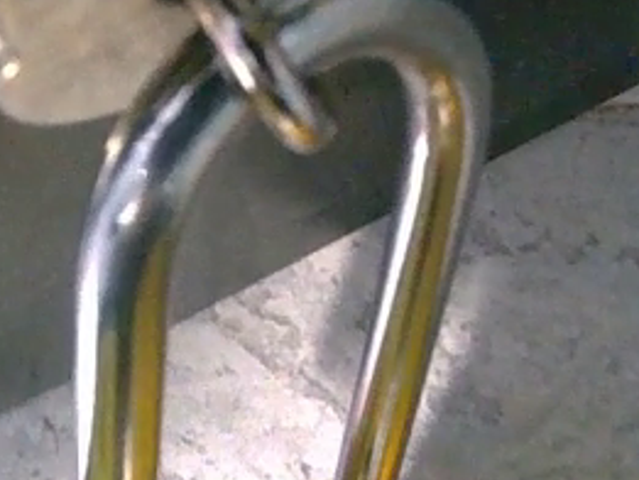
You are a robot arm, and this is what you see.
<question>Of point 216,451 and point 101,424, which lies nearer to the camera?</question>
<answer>point 101,424</answer>
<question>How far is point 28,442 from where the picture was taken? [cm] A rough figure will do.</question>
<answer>12 cm</answer>
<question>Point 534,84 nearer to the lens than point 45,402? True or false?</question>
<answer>true</answer>
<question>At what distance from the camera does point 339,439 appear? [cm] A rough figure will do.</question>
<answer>10 cm</answer>
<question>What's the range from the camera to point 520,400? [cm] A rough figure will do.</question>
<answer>9 cm</answer>
